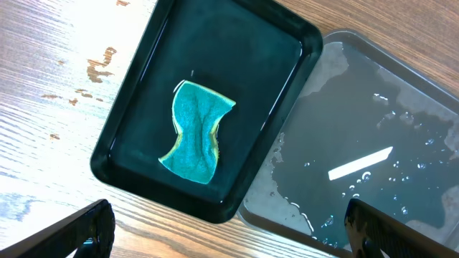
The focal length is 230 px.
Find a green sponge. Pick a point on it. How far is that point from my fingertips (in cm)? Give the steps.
Where the fingertips would meet: pixel (227, 212), depth ~ 9.5 cm
Green sponge: pixel (201, 106), depth ~ 27.2 cm
Ahead = object depth - fingertip depth = 27.2 - 9.5 = 17.7 cm
Right of the fingertips ~ -3.2 cm
Down from the fingertips ~ -6.1 cm
Straight-line distance = sqrt(ahead**2 + right**2 + down**2) = sqrt(17.7**2 + (-3.2)**2 + (-6.1)**2) = 19.0 cm
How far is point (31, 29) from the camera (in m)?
0.261
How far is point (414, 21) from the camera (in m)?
0.318
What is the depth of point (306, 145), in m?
0.333
